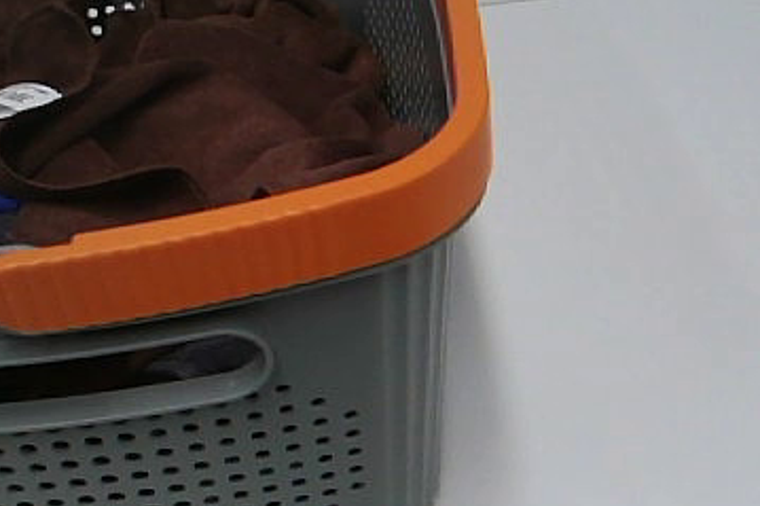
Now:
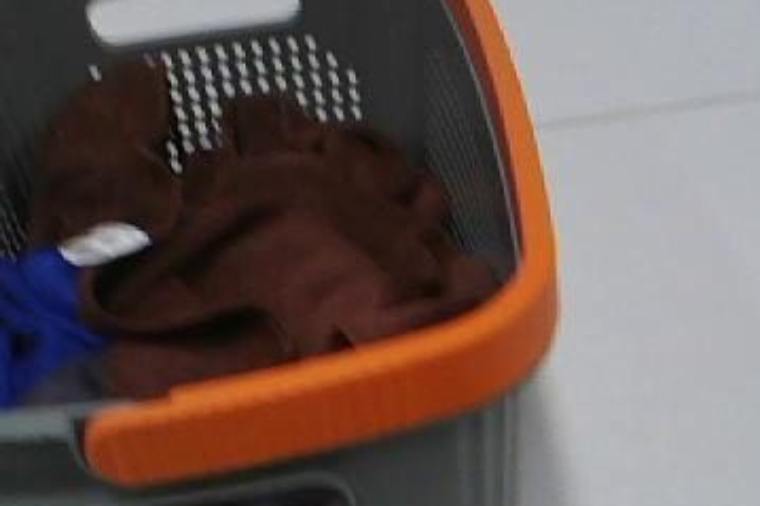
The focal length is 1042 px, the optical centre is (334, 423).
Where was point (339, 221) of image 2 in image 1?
[267, 86]
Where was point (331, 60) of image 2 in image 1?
out of view
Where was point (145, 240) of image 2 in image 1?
[55, 95]
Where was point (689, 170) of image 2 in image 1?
[631, 51]
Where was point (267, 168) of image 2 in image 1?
[192, 29]
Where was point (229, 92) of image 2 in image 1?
out of view
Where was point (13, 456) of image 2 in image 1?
out of view
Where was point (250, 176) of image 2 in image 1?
[174, 38]
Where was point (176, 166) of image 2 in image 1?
[96, 29]
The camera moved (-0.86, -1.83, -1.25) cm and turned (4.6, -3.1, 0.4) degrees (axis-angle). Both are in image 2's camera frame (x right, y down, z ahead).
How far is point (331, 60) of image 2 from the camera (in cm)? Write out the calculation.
In image 1: out of view, so can't triangulate
Depth ~ 59.3 cm
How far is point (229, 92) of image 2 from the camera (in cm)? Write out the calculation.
In image 1: out of view, so can't triangulate
Depth ~ 60.5 cm
